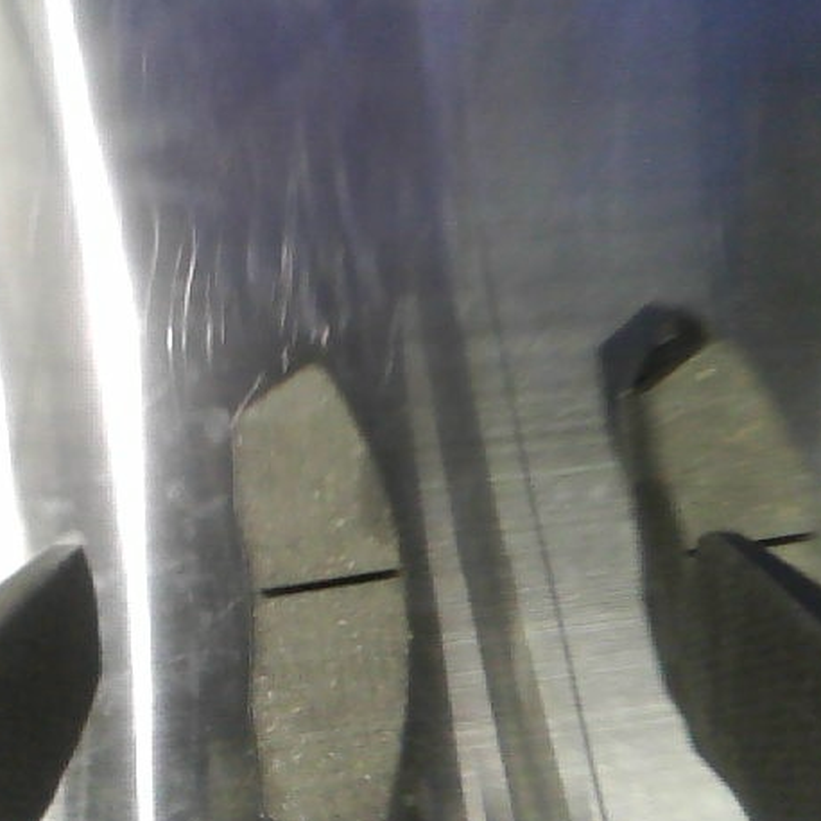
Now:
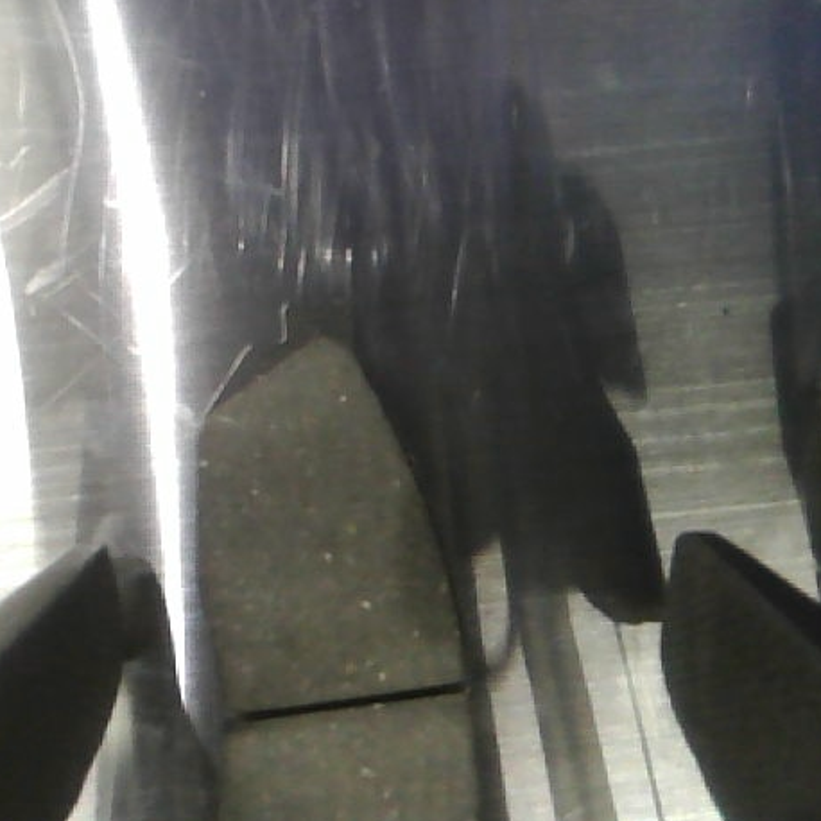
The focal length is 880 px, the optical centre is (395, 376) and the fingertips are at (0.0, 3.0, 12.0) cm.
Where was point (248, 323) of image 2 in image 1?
[263, 359]
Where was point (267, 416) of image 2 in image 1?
[277, 413]
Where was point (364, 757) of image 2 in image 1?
[341, 613]
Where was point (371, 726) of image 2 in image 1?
[344, 595]
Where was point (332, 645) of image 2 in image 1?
[320, 546]
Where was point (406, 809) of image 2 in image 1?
[366, 644]
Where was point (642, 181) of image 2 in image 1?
[506, 272]
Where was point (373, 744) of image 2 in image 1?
[346, 606]
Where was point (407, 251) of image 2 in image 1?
[362, 316]
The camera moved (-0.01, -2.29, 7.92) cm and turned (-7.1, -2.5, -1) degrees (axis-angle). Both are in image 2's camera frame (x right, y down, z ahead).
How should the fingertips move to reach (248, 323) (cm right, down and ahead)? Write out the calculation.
In image 1: (263, 359)
Lens distortion: small
Without the rotation = (263, 359) rotated by (7.1, 2.5, 1) degrees = (302, 247)
Shift in y = 247 - 323 = -76 px
Pixels from centre = 247 - 376 = -129 px
Depth = (focal length * move down - pixels from centre * move ahead) / shift = (880 * (-2.29) - (-129) * 7.92) / (-76) = (-2015.2 - (-1021.68)) / (-76) = -993.52 / (-76) = 13.1 cm
Right of the camera = (x - centre x) * depth / focal length = (248 - 395) * 13.1 / 880 = -2.2 cm
Down from the camera = (y - centre y) * depth / focal length = (323 - 376) * 13.1 / 880 = -0.8 cm
From the fingertips = (right, down, depth) - fingertips = (-2.2, -0.8, 13.1) - (0.0, 3.0, 12.0) = (-2.2, -3.8, 1.1) cm
Would the fingertips close on that exact spot? no
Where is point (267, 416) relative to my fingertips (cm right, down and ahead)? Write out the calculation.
In image 1: (277, 413)
Lens distortion: small
Without the rotation = (277, 413) rotated by (7.1, 2.5, 1) degrees = (316, 302)
Shift in y = 302 - 416 = -114 px
Pixels from centre = 302 - 376 = -74 px
Depth = (focal length * move down - pixels from centre * move ahead) / shift = (880 * (-2.29) - (-74) * 7.92) / (-114) = (-2015.2 - (-586.08)) / (-114) = -1429.12 / (-114) = 12.5 cm
Right of the camera = (x - centre x) * depth / focal length = (267 - 395) * 12.5 / 880 = -1.8 cm
Down from the camera = (y - centre y) * depth / focal length = (416 - 376) * 12.5 / 880 = 0.6 cm
From the fingertips = (right, down, depth) - fingertips = (-1.8, 0.6, 12.5) - (0.0, 3.0, 12.0) = (-1.8, -2.4, 0.5) cm
Would the fingertips close on that exact spot? no
